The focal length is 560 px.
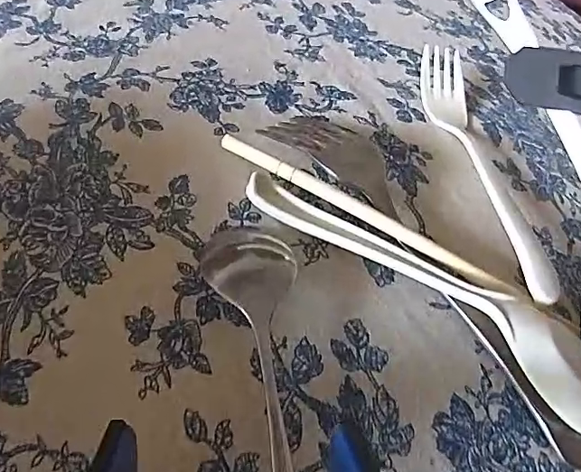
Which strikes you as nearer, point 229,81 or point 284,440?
point 284,440

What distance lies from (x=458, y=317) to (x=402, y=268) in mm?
27

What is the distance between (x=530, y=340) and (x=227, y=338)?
3.70 inches

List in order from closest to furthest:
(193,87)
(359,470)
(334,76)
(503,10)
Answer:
(359,470), (503,10), (193,87), (334,76)

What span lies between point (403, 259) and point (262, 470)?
0.084 m

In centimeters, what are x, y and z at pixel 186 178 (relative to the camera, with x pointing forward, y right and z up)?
(20.1, -3.8, 2.2)

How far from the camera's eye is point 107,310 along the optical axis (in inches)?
6.28

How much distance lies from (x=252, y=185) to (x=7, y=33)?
0.170 meters

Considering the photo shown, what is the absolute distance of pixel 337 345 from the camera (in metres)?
0.167

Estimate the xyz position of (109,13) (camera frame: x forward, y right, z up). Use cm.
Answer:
(27.7, -9.6, 12.5)

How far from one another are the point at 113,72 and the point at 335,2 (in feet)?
0.517

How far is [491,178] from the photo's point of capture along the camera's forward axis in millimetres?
227

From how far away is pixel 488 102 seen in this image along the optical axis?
0.284 metres

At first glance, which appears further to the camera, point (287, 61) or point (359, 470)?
point (287, 61)

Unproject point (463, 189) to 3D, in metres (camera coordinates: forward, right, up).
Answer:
(0.229, 0.074, 0.021)

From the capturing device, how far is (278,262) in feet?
0.603

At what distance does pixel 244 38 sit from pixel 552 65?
171 mm

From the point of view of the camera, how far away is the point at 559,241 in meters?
0.221

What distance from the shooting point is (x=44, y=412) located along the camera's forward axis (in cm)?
13.4

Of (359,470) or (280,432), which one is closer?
(359,470)

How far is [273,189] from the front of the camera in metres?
0.197

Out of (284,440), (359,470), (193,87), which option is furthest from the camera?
(193,87)

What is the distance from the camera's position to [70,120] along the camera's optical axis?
0.699 ft
